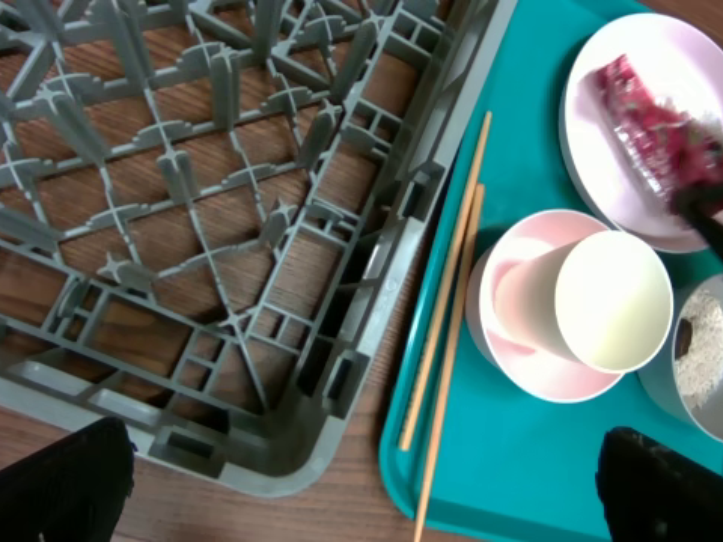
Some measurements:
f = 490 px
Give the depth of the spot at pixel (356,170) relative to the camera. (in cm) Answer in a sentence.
The camera sees the spot at pixel (356,170) at a depth of 32.2 cm.
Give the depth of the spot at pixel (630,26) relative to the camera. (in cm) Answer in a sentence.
The camera sees the spot at pixel (630,26) at a depth of 36.4 cm.
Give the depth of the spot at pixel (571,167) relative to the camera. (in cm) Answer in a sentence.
The camera sees the spot at pixel (571,167) at a depth of 34.4 cm.
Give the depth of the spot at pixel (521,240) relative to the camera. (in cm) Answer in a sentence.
The camera sees the spot at pixel (521,240) at a depth of 31.3 cm.
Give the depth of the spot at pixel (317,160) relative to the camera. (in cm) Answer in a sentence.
The camera sees the spot at pixel (317,160) at a depth of 28.4 cm.
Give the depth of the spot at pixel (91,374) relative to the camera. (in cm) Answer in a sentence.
The camera sees the spot at pixel (91,374) at a depth of 26.8 cm.
